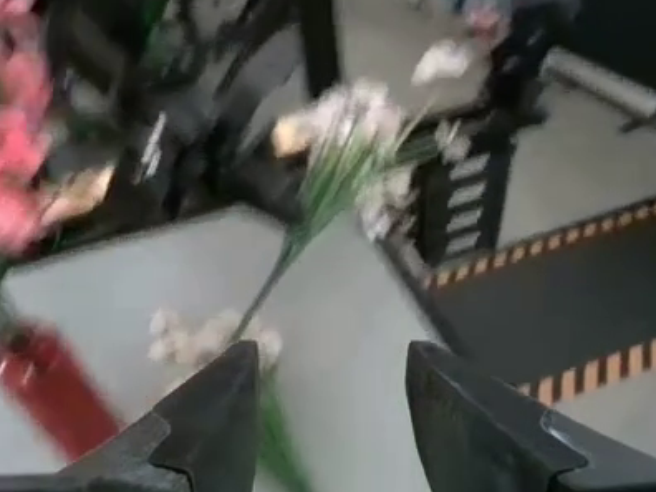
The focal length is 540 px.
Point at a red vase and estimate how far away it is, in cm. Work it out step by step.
Position in the image: (40, 376)
Edge pixels: (24, 409), (81, 370)
Size in pixels = √((81 − 24)² + (409 − 370)²) = 69 px
True size ≈ 4.5 cm
Depth = focal length × true size ÷ size in pixels = 540 × 4.5 ÷ 69 = 35.2 cm
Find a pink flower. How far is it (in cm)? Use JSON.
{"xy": [0, 227], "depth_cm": 17.4}
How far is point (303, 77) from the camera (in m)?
0.55
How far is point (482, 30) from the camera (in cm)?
291.7
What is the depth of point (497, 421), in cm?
7.1
